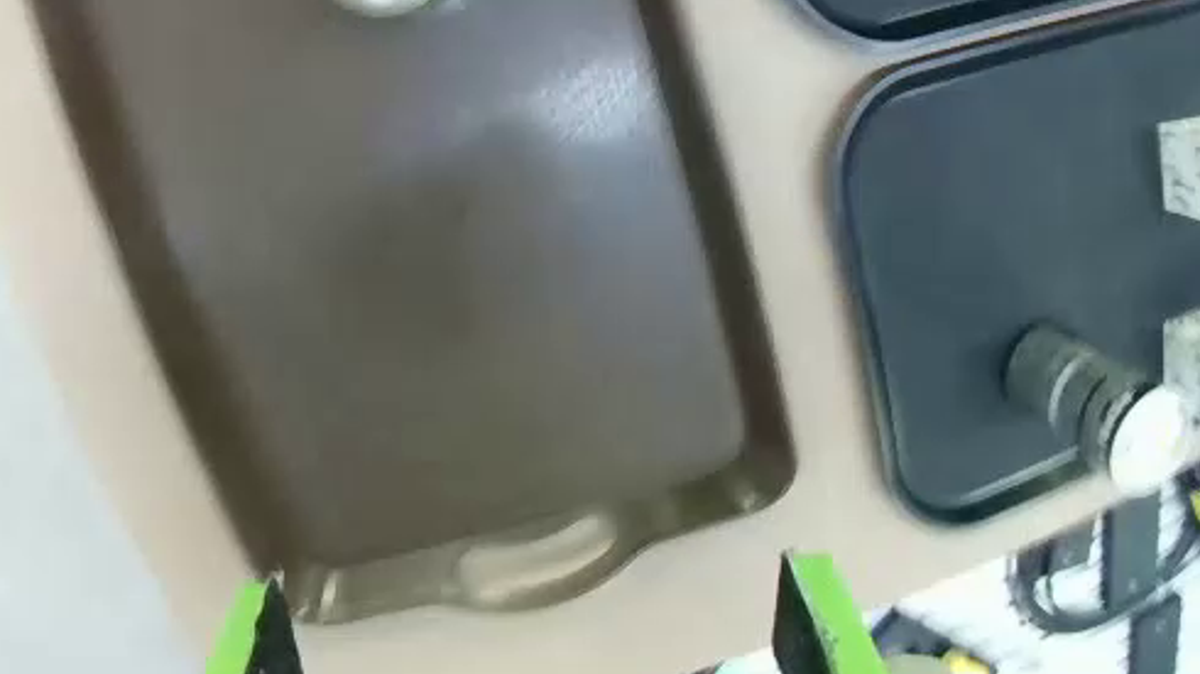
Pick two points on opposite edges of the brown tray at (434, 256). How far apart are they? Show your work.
True size ≈ 28.4 cm
Opposite edges: (134, 292), (699, 96)
Size in the image = sqrt((699 - 134)^2 + (292 - 96)^2) = 598 px
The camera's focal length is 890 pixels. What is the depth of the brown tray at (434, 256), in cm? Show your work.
Distance from the camera = focal length * true size / size in the image = 890 * 28.4 / 598 = 42.3 cm
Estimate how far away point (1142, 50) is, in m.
0.391
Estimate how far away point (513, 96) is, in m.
0.397
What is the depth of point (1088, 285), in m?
0.429
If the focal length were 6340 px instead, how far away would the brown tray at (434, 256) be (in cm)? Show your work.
Distance from the camera = focal length * true size / size in the image = 6340 * 28.4 / 598 = 301.1 cm
